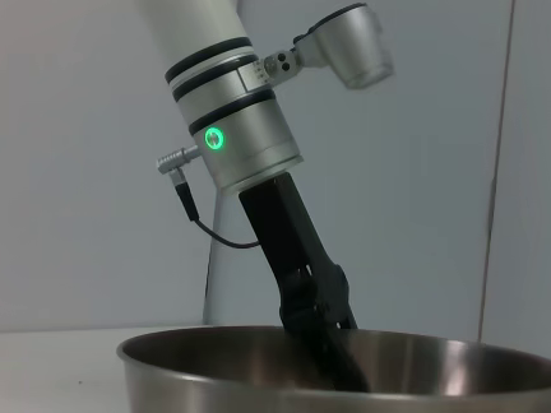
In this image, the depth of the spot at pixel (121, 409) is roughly 577 millimetres.
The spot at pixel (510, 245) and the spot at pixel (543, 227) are 37 millimetres apart.
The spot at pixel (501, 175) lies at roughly 705 millimetres from the camera.
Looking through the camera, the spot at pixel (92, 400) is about 590 millimetres away.
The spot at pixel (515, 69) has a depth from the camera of 697 millimetres.
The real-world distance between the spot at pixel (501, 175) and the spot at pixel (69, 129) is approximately 423 millimetres.
